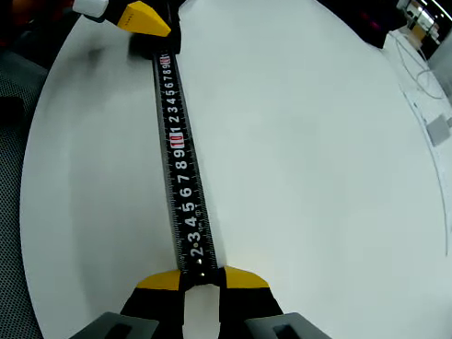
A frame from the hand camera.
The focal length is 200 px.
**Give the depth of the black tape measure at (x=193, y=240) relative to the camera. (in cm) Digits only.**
11.3

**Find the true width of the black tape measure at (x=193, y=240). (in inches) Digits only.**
0.8

